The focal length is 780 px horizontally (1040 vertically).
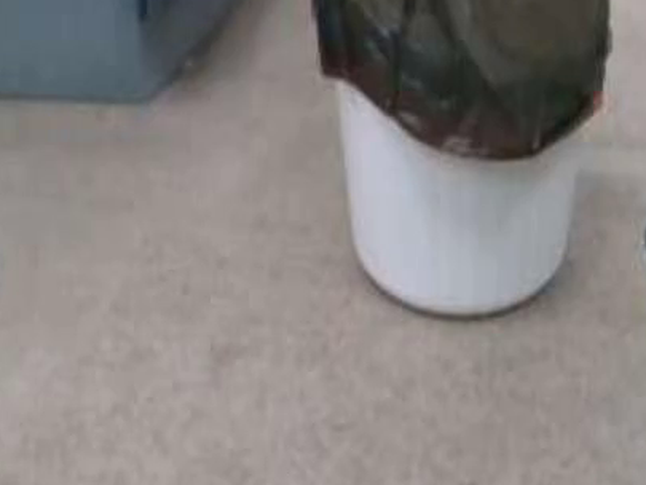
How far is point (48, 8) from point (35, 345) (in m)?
0.480

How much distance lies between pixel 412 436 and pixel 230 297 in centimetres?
20.9

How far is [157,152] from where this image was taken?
932mm

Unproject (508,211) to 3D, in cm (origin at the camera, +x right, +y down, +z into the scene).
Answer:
(14.3, -1.8, 63.4)

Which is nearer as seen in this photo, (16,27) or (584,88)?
(584,88)

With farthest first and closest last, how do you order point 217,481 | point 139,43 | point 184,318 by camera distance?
point 139,43, point 184,318, point 217,481

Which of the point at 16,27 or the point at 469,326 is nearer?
the point at 469,326

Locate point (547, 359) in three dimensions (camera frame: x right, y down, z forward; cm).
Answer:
(16.7, 6.6, 61.0)

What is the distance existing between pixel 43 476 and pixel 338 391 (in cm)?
22.0

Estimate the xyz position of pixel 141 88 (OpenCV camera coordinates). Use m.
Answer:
(-0.247, -0.155, 1.032)

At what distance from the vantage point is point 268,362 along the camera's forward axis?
0.628 metres

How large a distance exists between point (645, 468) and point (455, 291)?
0.173 metres

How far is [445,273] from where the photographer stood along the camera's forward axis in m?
0.645

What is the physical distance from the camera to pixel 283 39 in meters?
1.181

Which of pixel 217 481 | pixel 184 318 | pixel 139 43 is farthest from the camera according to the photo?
pixel 139 43

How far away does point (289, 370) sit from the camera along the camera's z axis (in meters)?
0.617

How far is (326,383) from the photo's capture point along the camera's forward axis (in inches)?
23.81

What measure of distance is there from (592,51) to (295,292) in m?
0.286

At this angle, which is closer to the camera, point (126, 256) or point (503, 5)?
point (503, 5)

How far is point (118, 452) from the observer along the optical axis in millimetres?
556

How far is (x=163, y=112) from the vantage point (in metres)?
1.020

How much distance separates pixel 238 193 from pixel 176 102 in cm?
23.6

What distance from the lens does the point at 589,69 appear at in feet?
2.016
